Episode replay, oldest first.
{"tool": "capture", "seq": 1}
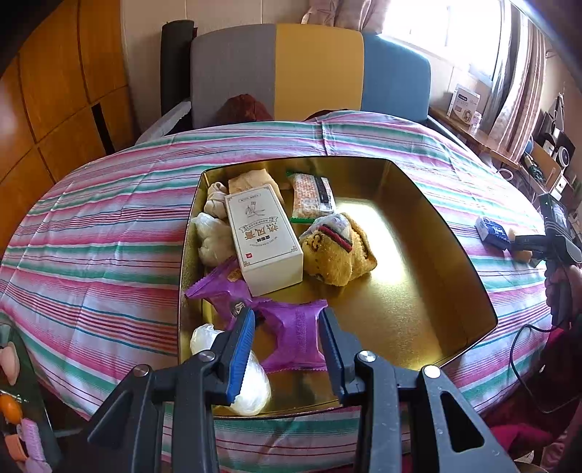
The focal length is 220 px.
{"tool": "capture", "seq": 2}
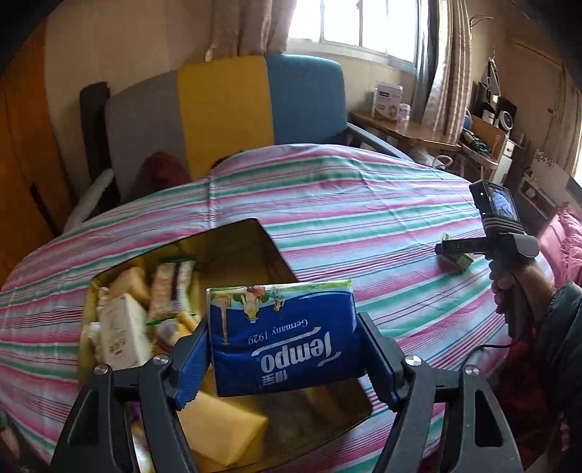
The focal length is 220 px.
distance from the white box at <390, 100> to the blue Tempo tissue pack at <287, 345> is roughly 136.8 centimeters
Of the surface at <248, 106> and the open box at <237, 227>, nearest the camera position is the open box at <237, 227>.
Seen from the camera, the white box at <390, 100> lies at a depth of 93.8 centimeters.
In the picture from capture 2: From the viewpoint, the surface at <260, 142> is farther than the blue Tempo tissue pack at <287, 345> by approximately 78.9 centimeters.
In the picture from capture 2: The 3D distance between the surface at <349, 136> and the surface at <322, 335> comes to 110.3 centimeters.
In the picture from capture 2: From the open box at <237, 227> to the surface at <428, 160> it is 113.5 centimeters.
